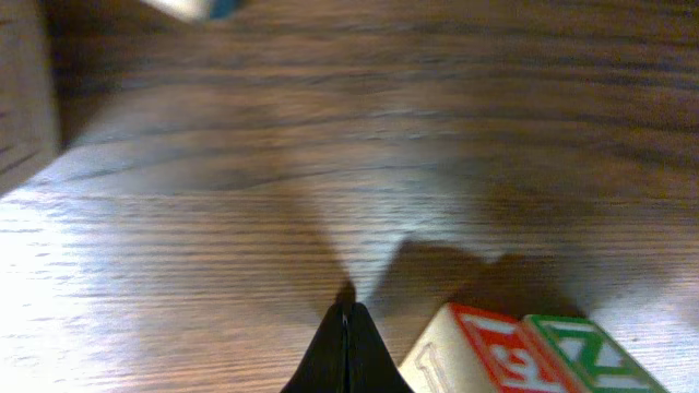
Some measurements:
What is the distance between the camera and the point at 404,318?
10.3 centimetres.
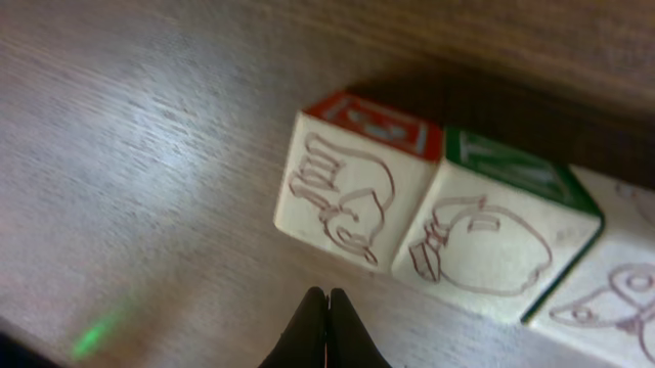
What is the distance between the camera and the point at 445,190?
6.4 centimetres.
